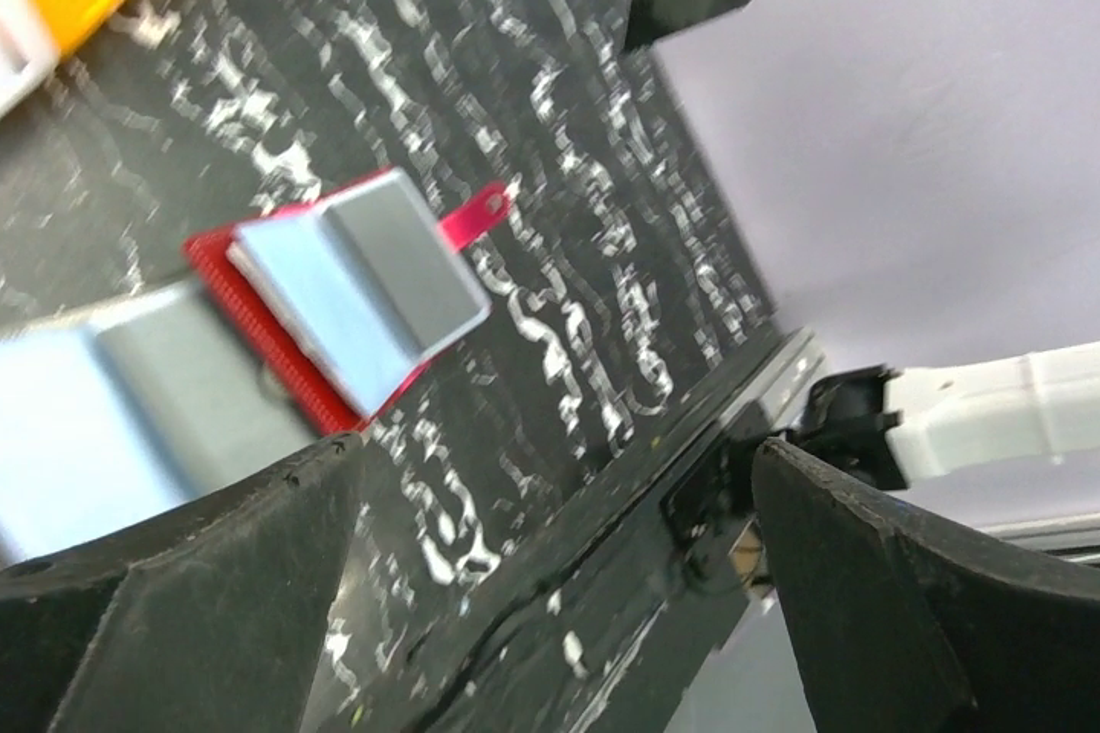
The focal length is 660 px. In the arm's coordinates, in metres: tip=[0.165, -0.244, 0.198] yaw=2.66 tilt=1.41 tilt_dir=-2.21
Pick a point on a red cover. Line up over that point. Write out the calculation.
Red cover: at (485, 209)
Going straight down, the gripper lands at: (231, 561)
Gap right in the picture: about 0.089 m
Gap up in the picture: about 0.217 m
Picture right, in the arm's axes = (cos(yaw), sin(yaw)) = (cos(2.66), sin(2.66)) = (-0.886, 0.463)
Picture up, in the arm's axes = (-sin(yaw), cos(yaw)) = (-0.463, -0.886)
Move = gap right * picture right + gap up * picture up = 0.089 * (-0.886, 0.463) + 0.217 * (-0.463, -0.886) = (-0.179, -0.151) m
Goal = tip + move = (0.165, -0.244) + (-0.179, -0.151) = (-0.014, -0.395) m
Length of the move = sqrt((-0.179)^2 + (-0.151)^2) = 0.234 m
Lined up before the move (within 0.02 m)? 0.234 >= 0.02, so no
